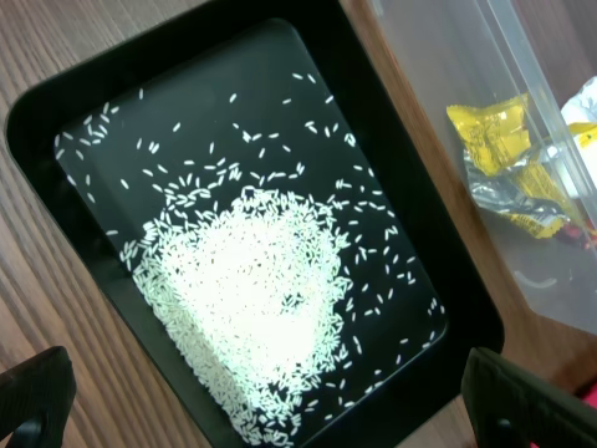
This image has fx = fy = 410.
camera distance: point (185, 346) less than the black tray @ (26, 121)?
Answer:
no
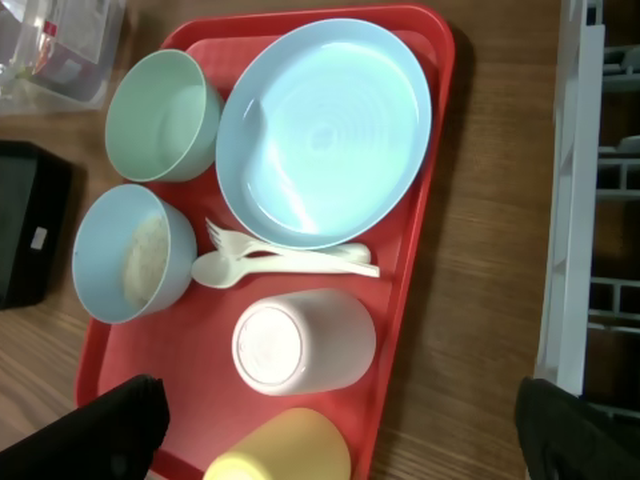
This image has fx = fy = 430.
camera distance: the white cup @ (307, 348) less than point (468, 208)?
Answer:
yes
